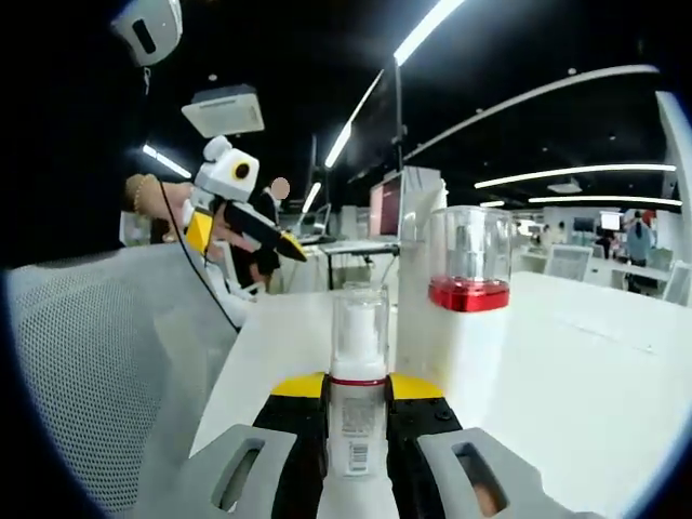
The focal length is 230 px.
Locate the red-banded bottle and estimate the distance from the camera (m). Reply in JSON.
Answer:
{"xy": [469, 260], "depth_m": 0.101}

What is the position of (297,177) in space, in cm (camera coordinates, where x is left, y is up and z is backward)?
(149.0, 222.7, -507.7)

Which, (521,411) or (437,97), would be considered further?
(437,97)

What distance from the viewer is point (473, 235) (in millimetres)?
101

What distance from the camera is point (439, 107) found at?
8.461 ft

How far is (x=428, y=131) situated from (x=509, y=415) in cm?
426.8

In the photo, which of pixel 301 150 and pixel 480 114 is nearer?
pixel 480 114

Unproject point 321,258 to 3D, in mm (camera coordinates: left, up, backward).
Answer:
(313, 90, -1878)

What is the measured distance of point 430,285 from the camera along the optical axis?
0.395 ft

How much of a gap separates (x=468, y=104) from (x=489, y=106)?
1.049ft

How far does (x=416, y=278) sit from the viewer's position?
0.147 meters

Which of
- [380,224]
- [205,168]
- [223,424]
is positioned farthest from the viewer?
[380,224]

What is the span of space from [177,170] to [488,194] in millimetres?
7486

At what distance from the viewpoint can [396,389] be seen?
9.0 cm

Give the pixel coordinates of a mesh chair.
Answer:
(107,358)

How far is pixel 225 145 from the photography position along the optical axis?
23.2cm

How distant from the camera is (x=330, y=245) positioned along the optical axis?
0.835m

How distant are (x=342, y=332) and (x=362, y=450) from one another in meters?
0.070

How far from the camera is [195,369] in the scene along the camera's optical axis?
21.6 cm
